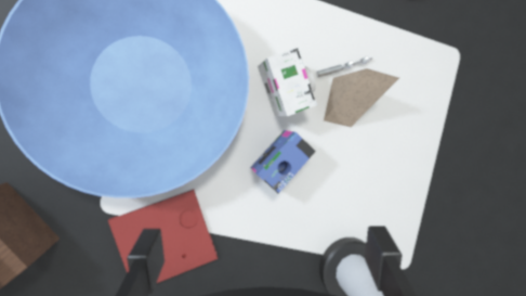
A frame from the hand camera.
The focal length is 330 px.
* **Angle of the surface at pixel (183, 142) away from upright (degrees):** 44
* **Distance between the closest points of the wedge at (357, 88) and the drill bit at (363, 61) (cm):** 0.6
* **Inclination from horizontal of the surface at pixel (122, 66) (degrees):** 0
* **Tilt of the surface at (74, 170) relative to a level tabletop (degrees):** 57
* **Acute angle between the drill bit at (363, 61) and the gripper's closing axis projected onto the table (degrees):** 16
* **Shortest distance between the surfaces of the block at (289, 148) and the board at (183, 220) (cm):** 8.1
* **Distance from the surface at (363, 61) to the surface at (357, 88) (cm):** 8.7
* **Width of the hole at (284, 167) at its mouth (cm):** 1.8
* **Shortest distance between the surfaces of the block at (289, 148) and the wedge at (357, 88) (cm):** 5.0
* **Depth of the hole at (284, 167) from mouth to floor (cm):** 2.9
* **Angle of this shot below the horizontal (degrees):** 78
